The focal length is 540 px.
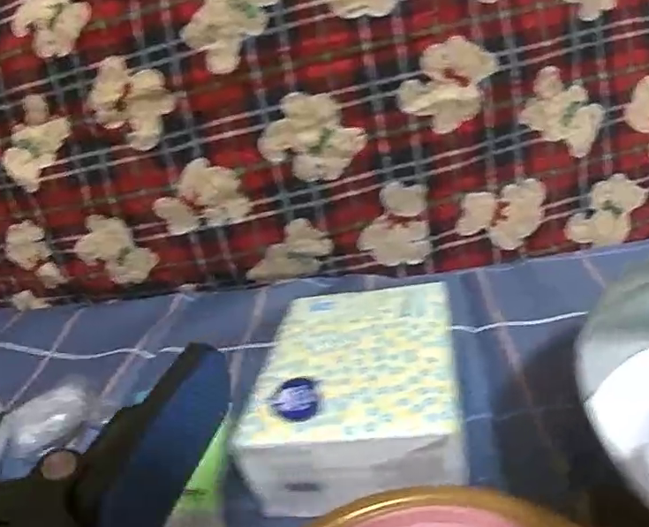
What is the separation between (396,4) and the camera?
356mm

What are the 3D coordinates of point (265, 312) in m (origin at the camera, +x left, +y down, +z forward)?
(0.047, 0.039, 0.423)

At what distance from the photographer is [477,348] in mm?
334

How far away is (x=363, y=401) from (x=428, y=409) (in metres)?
0.03

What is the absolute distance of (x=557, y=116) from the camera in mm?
395

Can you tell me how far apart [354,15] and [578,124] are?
0.20 metres

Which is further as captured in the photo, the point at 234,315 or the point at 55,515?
the point at 234,315

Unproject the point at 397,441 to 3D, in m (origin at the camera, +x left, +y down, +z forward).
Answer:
(-0.026, 0.070, 0.203)

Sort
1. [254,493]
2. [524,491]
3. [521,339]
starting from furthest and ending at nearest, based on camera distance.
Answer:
[521,339], [254,493], [524,491]

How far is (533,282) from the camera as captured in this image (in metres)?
0.40

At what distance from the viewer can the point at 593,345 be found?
23.1 centimetres

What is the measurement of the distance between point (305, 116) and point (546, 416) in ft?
0.88

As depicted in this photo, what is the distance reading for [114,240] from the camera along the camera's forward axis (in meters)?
0.45

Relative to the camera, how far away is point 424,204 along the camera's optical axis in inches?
16.93

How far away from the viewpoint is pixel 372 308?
293mm

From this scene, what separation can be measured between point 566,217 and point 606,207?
0.128 ft

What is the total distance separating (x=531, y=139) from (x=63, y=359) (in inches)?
16.59

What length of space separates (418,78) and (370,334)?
211 millimetres

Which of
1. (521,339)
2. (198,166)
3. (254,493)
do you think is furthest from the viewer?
(198,166)

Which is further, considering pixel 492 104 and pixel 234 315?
pixel 234 315

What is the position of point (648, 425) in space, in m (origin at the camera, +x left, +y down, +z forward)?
(-0.153, 0.085, 0.223)

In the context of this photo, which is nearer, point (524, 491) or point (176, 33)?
point (524, 491)

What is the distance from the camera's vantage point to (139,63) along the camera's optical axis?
37.7 cm
